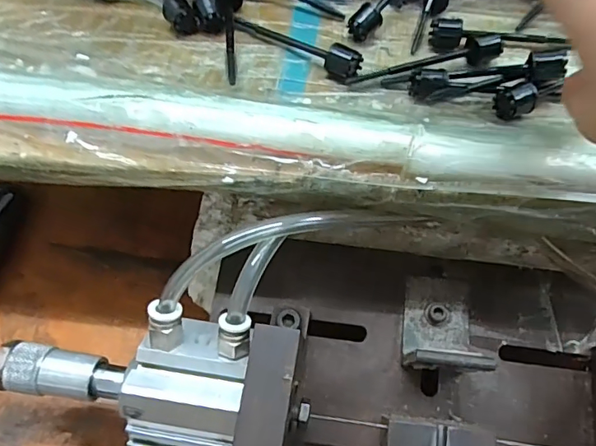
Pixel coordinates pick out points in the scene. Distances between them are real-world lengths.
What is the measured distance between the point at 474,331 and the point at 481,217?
0.261ft

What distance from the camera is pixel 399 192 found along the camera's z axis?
216 mm

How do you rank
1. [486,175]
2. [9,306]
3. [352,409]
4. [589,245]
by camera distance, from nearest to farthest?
[486,175] < [352,409] < [589,245] < [9,306]

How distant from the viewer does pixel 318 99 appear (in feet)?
0.810

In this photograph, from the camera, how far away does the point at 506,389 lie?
25.7 centimetres

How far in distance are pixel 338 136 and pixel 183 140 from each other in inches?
2.72

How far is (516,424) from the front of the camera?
251 mm

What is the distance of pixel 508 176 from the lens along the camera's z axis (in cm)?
20.8

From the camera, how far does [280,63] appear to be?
10.43 inches

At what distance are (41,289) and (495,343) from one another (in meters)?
0.296

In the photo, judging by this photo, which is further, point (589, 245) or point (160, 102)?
point (589, 245)

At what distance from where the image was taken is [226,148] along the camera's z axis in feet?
0.722

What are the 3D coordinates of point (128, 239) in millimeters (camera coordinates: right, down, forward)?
(-123, 12, 363)

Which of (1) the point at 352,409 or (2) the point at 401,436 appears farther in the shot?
(1) the point at 352,409

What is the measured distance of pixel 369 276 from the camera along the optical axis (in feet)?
0.950

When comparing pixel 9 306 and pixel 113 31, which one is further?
pixel 9 306

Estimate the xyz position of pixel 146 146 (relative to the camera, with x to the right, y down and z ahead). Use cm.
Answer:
(-6.8, -3.5, 22.5)

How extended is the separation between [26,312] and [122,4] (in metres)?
0.206

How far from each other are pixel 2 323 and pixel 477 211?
0.301 metres

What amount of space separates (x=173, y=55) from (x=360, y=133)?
123 mm

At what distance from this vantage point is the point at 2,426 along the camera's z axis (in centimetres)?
29.3

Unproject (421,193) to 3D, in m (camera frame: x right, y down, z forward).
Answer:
(0.055, -0.013, 0.215)

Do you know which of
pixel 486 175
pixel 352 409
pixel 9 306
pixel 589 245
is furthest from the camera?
pixel 9 306
